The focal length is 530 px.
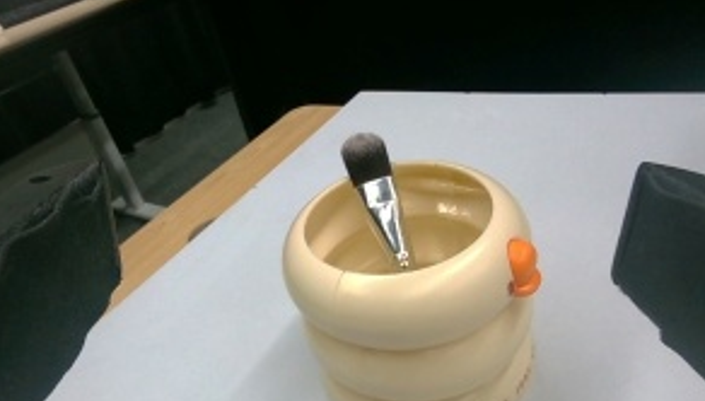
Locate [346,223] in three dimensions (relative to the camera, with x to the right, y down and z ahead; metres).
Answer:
(-0.003, 0.011, 0.258)

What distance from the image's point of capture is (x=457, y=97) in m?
0.543

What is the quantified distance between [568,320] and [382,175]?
130mm

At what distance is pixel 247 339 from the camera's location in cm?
31.5

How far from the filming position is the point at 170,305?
35.7cm

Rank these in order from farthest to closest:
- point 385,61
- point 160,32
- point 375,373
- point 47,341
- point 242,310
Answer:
point 160,32, point 385,61, point 242,310, point 375,373, point 47,341

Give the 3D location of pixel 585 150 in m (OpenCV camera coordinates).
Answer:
(0.180, -0.038, 0.413)

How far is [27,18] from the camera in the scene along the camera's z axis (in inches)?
50.39

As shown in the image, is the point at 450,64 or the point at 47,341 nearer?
the point at 47,341

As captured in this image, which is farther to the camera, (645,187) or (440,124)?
(440,124)

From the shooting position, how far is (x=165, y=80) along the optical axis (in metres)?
2.354

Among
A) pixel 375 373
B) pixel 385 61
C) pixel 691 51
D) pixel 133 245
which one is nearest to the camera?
pixel 375 373

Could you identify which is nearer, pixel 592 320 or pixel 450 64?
pixel 592 320

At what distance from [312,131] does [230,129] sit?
5.945ft

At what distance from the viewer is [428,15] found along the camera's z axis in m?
0.906

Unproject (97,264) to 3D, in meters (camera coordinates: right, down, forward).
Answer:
(-0.040, 0.010, 0.081)

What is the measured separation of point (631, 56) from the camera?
72.6 centimetres

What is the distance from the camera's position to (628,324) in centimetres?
27.1

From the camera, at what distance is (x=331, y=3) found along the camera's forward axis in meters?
1.041

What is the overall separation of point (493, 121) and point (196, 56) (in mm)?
2256

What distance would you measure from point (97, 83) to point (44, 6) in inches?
30.75

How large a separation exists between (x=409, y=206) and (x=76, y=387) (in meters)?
0.229

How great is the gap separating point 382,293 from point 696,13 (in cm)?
67.0
